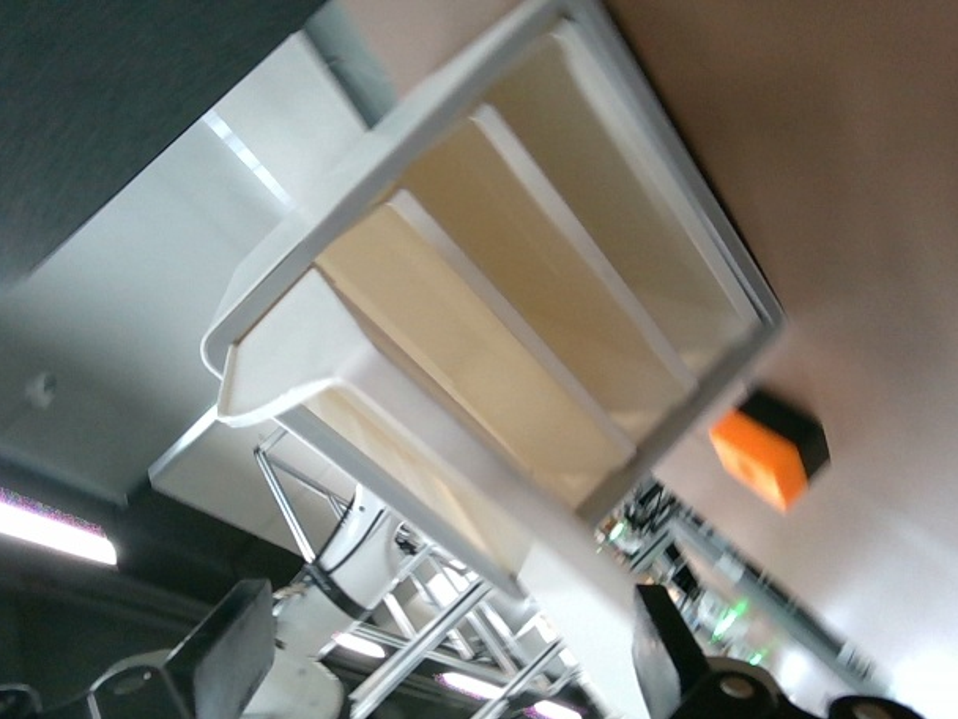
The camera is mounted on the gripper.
Query: Relative to my fingertips, how far to the side is the drawer at (500, 330)? Roughly is fine.
Result: 16 mm to the right
Query: Work out whether, in its camera frame, the gripper shifts up or down to point straight at the drawer at (500, 330).
Result: up
Query: What forward advance puts the fingertips level with the drawer at (500, 330)? Roughly is fine.
Result: 230 mm
